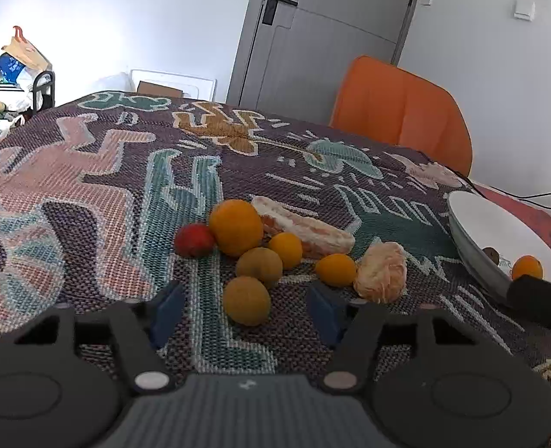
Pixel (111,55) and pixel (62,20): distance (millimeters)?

376 mm

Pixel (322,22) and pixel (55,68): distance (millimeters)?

1455 mm

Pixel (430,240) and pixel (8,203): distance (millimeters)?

374 mm

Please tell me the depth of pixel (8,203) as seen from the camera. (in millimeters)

173 mm

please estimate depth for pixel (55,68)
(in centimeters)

129.1 cm

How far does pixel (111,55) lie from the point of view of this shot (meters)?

1.338 m

